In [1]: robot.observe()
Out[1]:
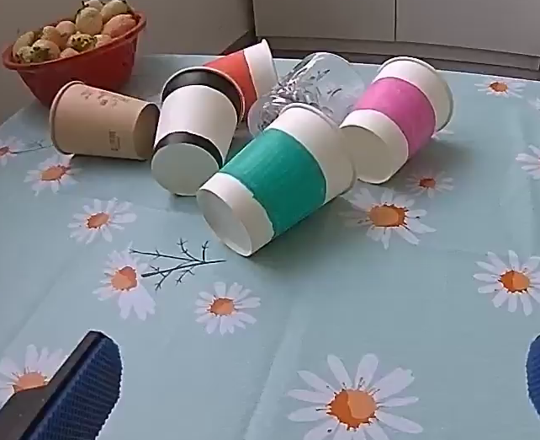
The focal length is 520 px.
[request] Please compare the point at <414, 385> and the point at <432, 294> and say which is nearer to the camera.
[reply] the point at <414, 385>
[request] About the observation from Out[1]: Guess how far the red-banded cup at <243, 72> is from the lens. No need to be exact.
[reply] 45 cm
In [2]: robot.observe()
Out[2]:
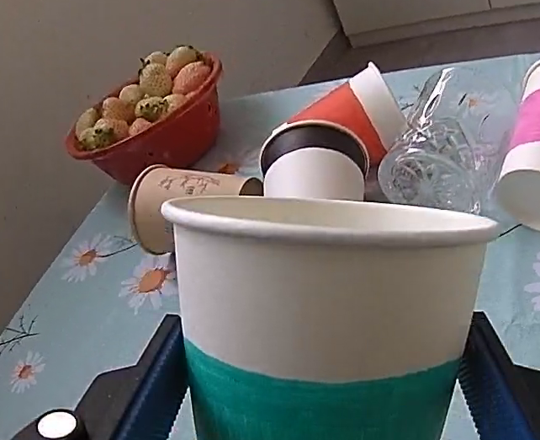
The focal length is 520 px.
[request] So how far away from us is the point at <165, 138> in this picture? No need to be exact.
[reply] 47 cm
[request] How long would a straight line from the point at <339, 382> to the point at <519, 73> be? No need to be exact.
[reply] 41 cm
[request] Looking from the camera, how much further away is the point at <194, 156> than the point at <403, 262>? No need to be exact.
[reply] 43 cm
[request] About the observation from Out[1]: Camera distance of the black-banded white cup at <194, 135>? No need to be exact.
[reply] 38 cm
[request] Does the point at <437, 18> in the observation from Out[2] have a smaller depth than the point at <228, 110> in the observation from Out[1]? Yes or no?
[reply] no
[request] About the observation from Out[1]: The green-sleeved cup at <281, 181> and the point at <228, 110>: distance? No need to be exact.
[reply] 12 cm
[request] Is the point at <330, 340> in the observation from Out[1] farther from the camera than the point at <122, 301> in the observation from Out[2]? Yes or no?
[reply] no
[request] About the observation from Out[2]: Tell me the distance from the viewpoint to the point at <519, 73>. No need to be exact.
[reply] 41 cm
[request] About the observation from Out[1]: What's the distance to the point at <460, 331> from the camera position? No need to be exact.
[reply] 27 cm
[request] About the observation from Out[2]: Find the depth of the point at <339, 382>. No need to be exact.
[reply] 9 cm
